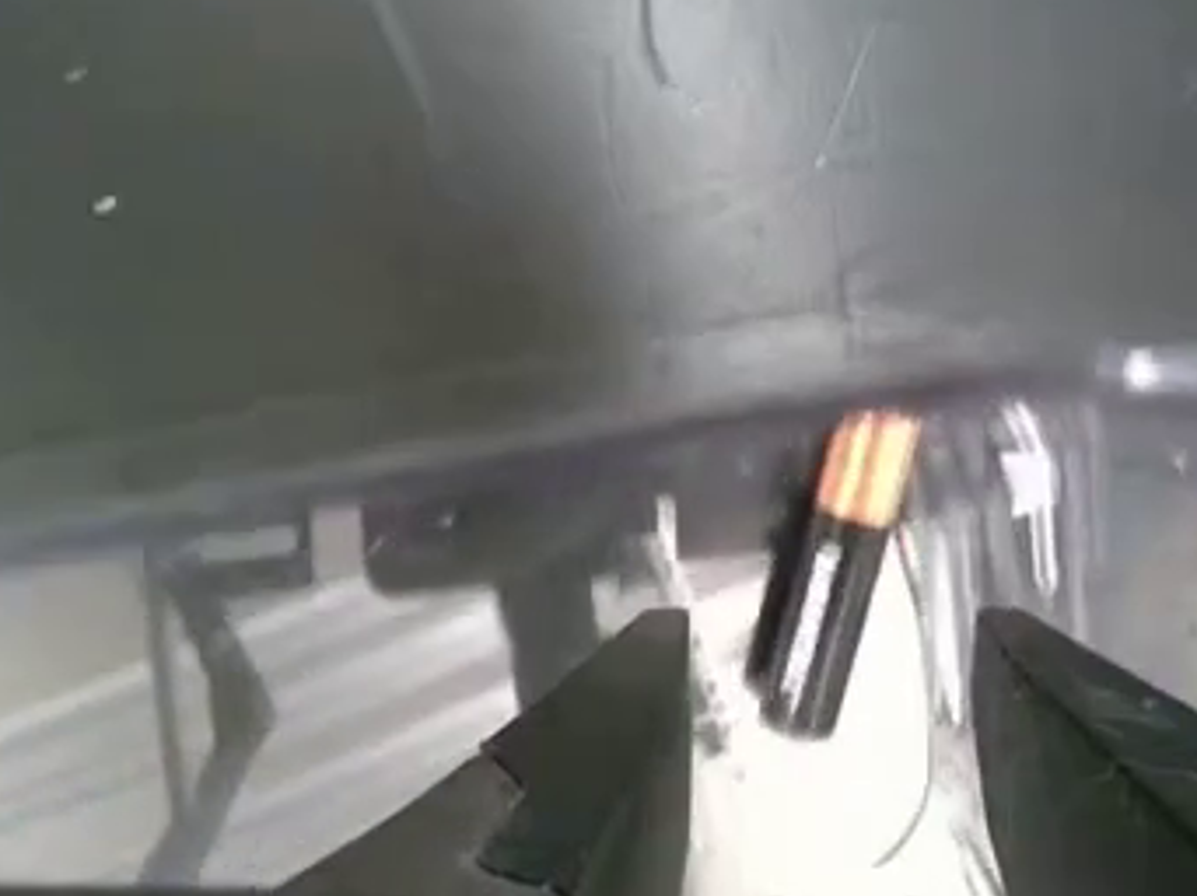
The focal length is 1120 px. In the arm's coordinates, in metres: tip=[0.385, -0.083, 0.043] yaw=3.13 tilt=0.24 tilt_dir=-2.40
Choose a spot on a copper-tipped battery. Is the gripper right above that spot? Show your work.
Copper-tipped battery: at (817, 600)
Where the gripper would land: (738, 538)
Gap right in the picture: about 0.009 m
Gap up in the picture: about -0.008 m
Picture right, in the arm's axes = (cos(yaw), sin(yaw)) = (cos(3.13), sin(3.13)) = (-1.000, 0.012)
Picture up, in the arm's axes = (-sin(yaw), cos(yaw)) = (-0.012, -1.000)
Move = gap right * picture right + gap up * picture up = 0.009 * (-1.000, 0.012) + (-0.008) * (-0.012, -1.000) = (-0.009, 0.008) m
Target = tip + move = (0.385, -0.083) + (-0.009, 0.008) = (0.376, -0.075) m
Distance to move = sqrt((-0.009)^2 + 0.008^2) = 0.012 m
Lined up (within 0.02 m)? 0.012 < 0.02, so yes
